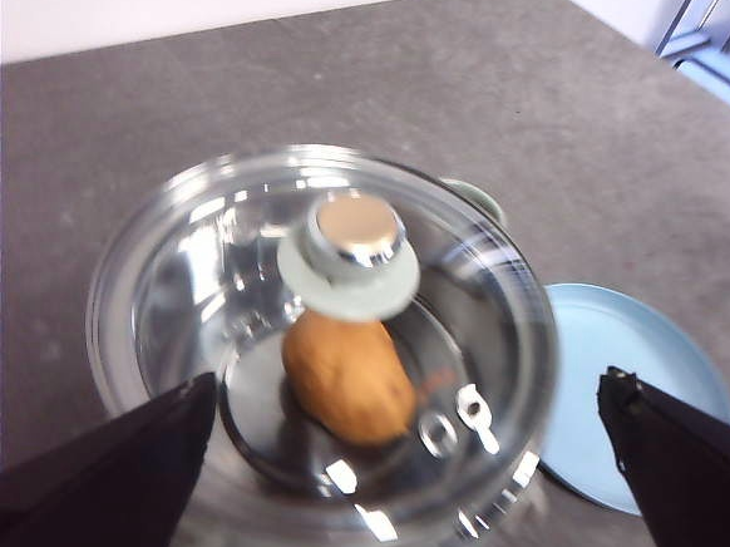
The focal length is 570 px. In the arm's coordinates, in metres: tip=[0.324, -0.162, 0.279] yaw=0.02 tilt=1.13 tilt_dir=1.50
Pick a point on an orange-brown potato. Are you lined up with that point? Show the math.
Orange-brown potato: pixel (349, 374)
Spot straight below the gripper: below the picture
Error right in the picture ≈ -0.006 m
Error up in the picture ≈ 0.107 m
Picture right, in the arm's axes = (cos(yaw), sin(yaw)) = (cos(0.02), sin(0.02)) = (1.000, 0.020)
Picture up, in the arm's axes = (-sin(yaw), cos(yaw)) = (-0.020, 1.000)
Move = error right × picture right + error up × picture up = -0.006 × (1.000, 0.020) + 0.107 × (-0.020, 1.000) = (-0.008, 0.107) m
New position = tip + move = (0.324, -0.162) + (-0.008, 0.107) = (0.316, -0.055) m
Distance to move = √((-0.008)² + 0.107²) = 0.107 m
Lined up (within 0.02 m)? 0.107 ≥ 0.02, so no
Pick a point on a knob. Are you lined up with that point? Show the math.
Knob: pixel (356, 242)
Spot straight below the gripper: below the picture
Error right in the picture ≈ -0.013 m
Error up in the picture ≈ 0.119 m
Picture right, in the arm's axes = (cos(yaw), sin(yaw)) = (cos(0.02), sin(0.02)) = (1.000, 0.020)
Picture up, in the arm's axes = (-sin(yaw), cos(yaw)) = (-0.020, 1.000)
Move = error right × picture right + error up × picture up = -0.013 × (1.000, 0.020) + 0.119 × (-0.020, 1.000) = (-0.015, 0.119) m
New position = tip + move = (0.324, -0.162) + (-0.015, 0.119) = (0.309, -0.043) m
Distance to move = √((-0.015)² + 0.119²) = 0.120 m
Lined up (within 0.02 m)? 0.120 ≥ 0.02, so no
